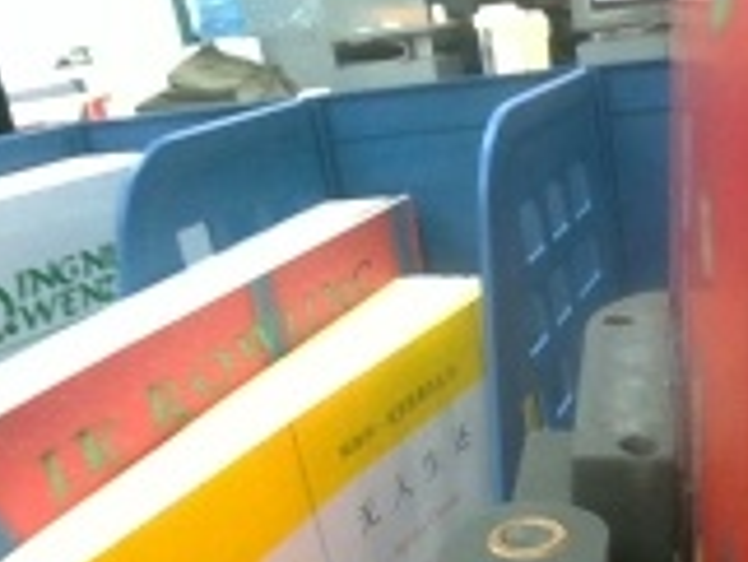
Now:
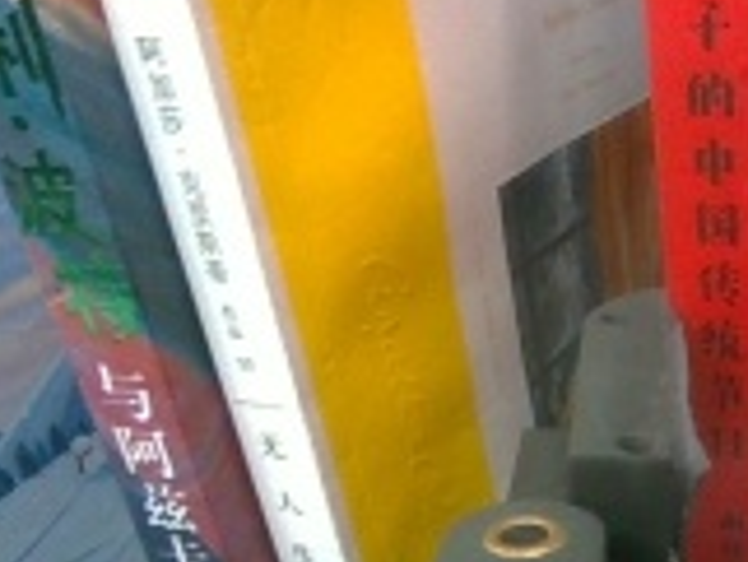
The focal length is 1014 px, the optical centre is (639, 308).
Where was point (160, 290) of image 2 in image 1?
out of view
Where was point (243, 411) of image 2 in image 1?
out of view
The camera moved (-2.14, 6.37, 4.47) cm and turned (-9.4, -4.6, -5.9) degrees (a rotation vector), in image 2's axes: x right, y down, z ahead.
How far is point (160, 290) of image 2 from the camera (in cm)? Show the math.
In image 1: out of view, so can't triangulate
Estimated depth ≈ 13.6 cm
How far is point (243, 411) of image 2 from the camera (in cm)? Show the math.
In image 1: out of view, so can't triangulate
Estimated depth ≈ 14.8 cm
